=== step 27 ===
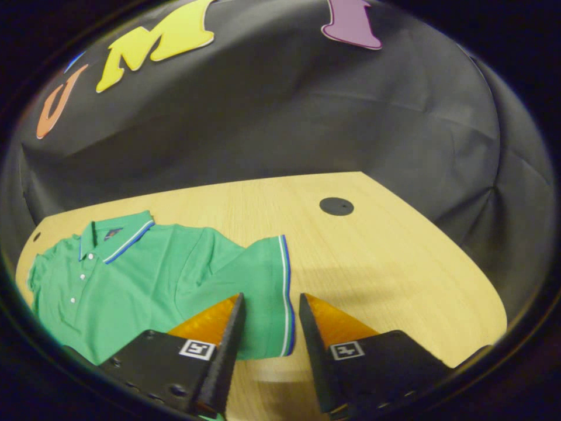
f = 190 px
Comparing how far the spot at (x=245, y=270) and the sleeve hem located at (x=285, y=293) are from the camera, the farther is the spot at (x=245, y=270).
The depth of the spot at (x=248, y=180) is 38.3 centimetres.
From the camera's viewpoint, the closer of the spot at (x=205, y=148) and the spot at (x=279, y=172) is the spot at (x=205, y=148).
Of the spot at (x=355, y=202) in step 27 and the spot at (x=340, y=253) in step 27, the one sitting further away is the spot at (x=355, y=202) in step 27.
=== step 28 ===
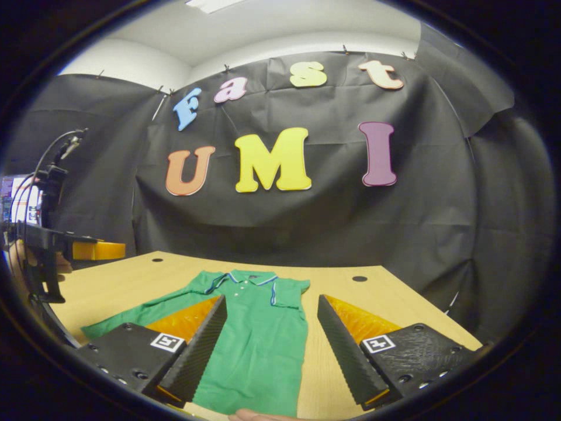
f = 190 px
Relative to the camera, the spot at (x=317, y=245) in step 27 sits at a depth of 20.9 centimetres.
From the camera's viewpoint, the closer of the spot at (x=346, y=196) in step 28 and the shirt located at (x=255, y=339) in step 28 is the shirt located at (x=255, y=339) in step 28.
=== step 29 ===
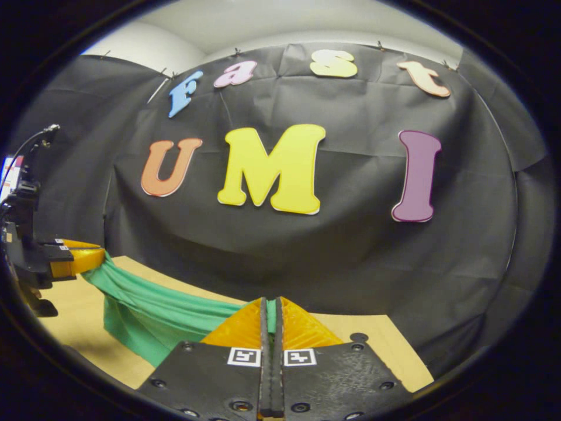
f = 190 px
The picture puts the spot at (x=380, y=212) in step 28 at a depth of 66.3 centimetres.
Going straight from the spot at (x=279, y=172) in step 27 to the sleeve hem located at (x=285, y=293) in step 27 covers 30.9 centimetres.
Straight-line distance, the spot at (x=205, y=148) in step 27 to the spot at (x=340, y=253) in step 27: 33.3 centimetres.
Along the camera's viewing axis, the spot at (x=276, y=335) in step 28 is 29.5 centimetres out.
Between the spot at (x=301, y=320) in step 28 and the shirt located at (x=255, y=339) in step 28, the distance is 11.7 centimetres.
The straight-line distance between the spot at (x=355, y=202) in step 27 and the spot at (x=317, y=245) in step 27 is 13.0 centimetres.
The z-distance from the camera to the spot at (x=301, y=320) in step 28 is 34.5 centimetres.
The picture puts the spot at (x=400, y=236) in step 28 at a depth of 63.3 centimetres.
